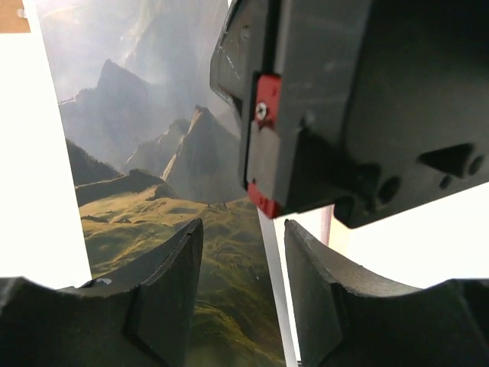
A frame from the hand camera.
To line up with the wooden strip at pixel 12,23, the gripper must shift left.
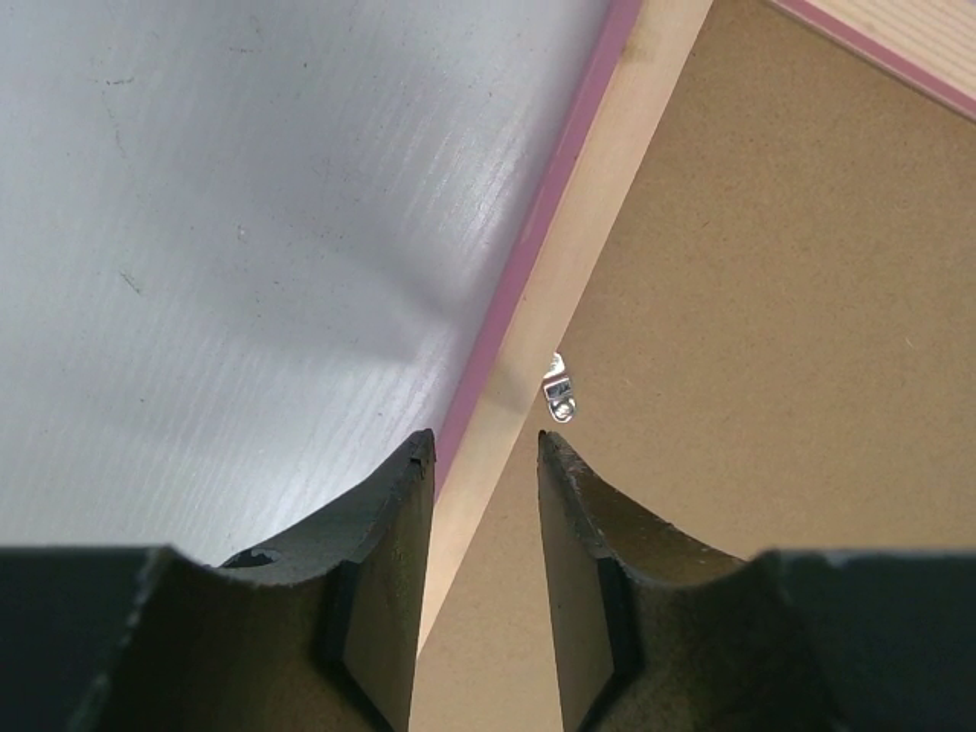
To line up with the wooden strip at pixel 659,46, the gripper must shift right.
